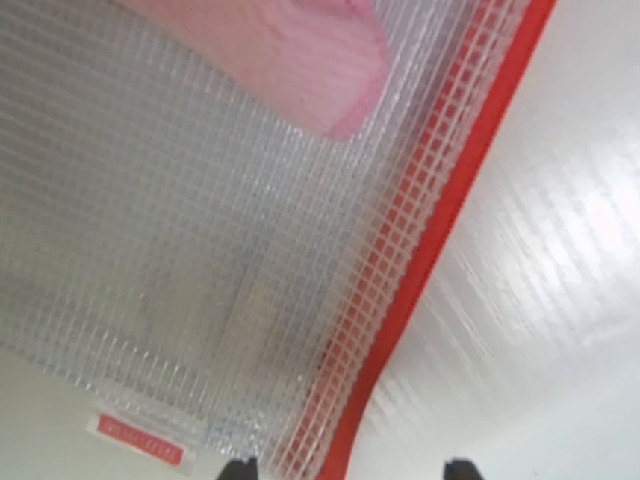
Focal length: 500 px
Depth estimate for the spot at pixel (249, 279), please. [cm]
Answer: 12.1
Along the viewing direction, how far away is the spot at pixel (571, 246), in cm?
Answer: 10.8
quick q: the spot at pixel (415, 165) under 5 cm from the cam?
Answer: no
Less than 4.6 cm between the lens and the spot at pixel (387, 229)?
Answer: no
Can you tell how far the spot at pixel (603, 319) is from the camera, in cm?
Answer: 11.2
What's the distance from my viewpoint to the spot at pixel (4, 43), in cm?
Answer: 11.2
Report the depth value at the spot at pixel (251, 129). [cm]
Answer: 11.0
